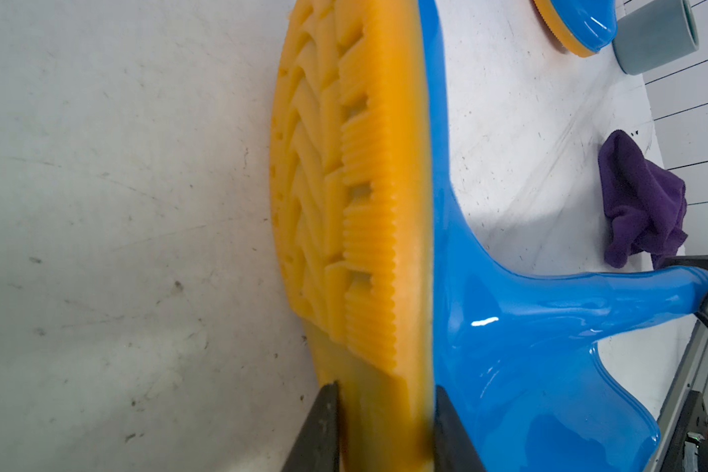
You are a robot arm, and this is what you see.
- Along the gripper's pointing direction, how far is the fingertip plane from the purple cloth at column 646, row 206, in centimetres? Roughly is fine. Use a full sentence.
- Along the tool axis, the purple cloth at column 646, row 206 sits beyond the tool tip by 22 cm.
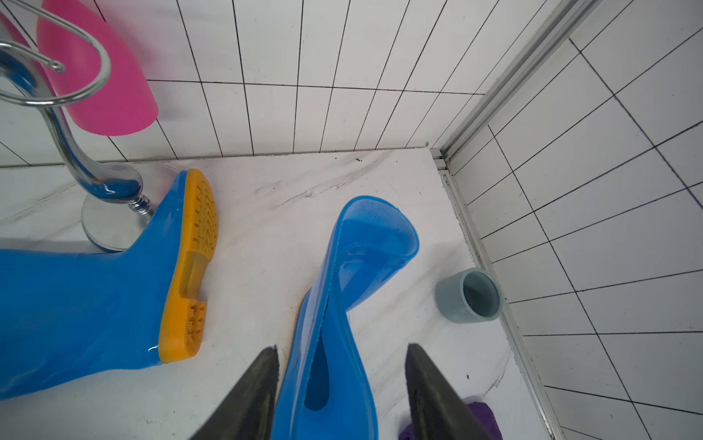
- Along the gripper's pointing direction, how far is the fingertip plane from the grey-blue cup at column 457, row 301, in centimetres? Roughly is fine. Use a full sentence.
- Along the tool axis, the grey-blue cup at column 457, row 301 sits beyond the tool tip by 23 cm.
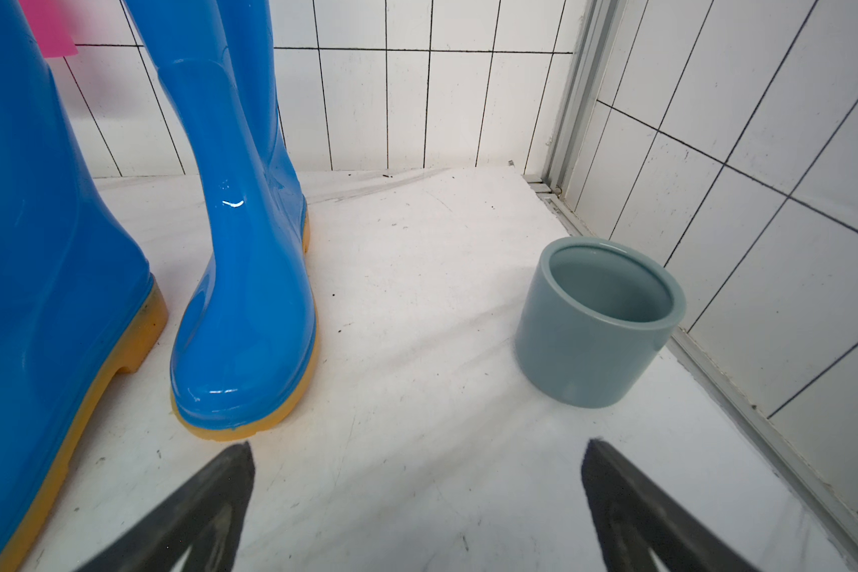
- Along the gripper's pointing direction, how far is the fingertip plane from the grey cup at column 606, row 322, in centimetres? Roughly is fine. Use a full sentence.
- Along the tool axis, the grey cup at column 606, row 322 sits beyond the tool tip by 8 cm.
